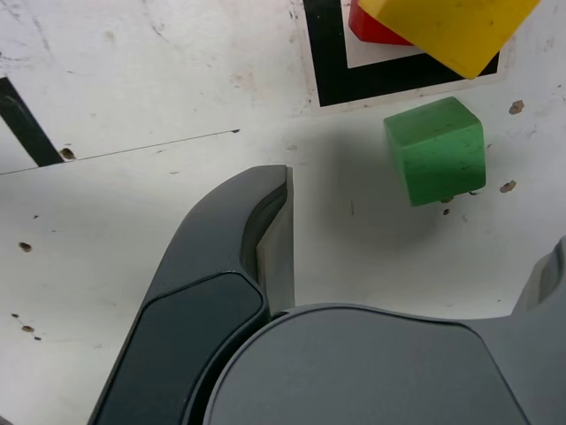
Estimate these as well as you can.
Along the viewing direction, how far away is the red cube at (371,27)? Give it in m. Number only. 0.146
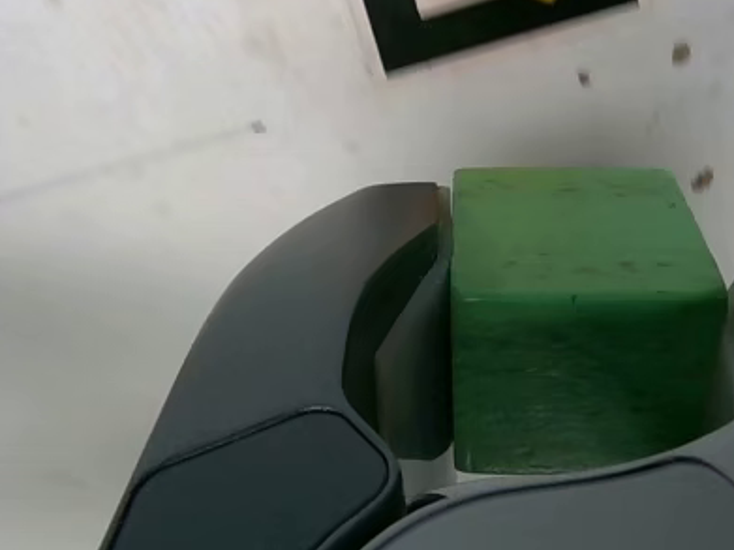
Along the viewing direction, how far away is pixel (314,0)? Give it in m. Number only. 0.263
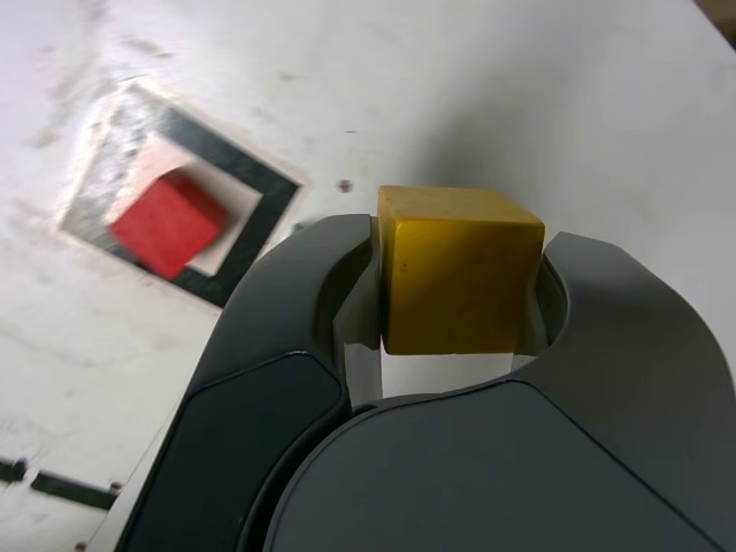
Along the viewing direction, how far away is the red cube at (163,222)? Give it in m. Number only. 0.237
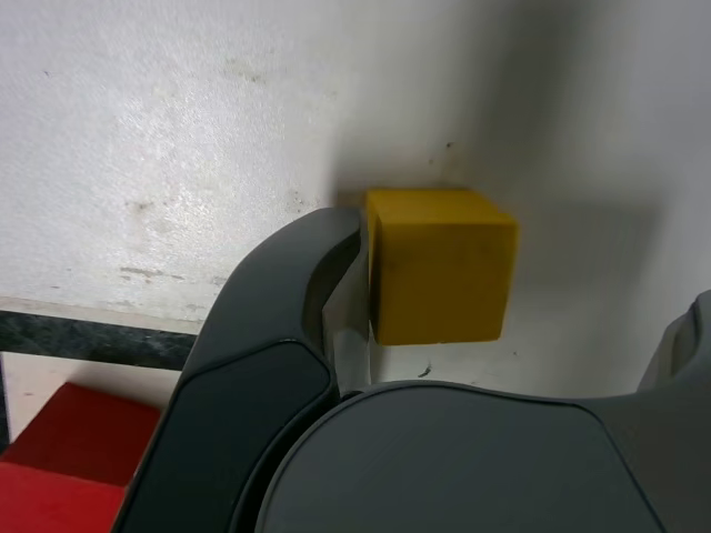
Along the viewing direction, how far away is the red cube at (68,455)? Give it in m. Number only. 0.152
